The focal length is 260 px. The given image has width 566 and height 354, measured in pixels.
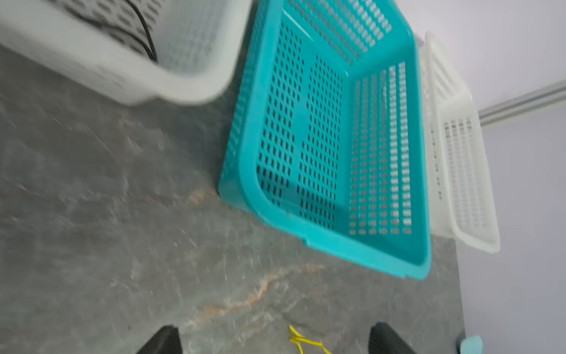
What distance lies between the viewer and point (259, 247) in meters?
0.274

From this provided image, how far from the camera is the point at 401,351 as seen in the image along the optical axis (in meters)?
0.076

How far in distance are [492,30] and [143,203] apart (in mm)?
683

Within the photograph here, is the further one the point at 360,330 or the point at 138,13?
the point at 360,330

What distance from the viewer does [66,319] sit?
160 millimetres

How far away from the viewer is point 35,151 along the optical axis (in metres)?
0.170

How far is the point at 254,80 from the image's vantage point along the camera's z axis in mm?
174

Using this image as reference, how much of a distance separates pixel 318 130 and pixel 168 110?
8.30 inches

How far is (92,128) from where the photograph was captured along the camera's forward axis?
19.5 centimetres

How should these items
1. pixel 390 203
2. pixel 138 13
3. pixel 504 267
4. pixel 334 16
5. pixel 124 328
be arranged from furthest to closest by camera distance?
1. pixel 504 267
2. pixel 334 16
3. pixel 390 203
4. pixel 138 13
5. pixel 124 328

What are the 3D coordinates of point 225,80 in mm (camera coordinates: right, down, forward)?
(-35, -54, 159)

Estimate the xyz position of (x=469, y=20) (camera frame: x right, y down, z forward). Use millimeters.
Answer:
(351, -275, 525)

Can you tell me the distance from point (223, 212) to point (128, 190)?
88 mm

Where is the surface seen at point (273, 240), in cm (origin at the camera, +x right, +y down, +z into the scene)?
(-1.1, 6.8, 28.8)

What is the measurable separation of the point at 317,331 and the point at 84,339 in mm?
236

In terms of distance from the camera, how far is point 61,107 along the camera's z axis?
18.6cm

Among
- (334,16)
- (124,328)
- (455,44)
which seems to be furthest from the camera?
(455,44)

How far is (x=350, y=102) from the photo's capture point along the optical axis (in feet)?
1.463

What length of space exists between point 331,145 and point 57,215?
0.329 meters

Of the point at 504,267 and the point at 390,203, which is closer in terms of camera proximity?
the point at 390,203

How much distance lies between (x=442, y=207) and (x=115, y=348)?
1.361 ft

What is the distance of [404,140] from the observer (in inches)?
14.28

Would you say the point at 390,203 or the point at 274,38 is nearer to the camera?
the point at 274,38
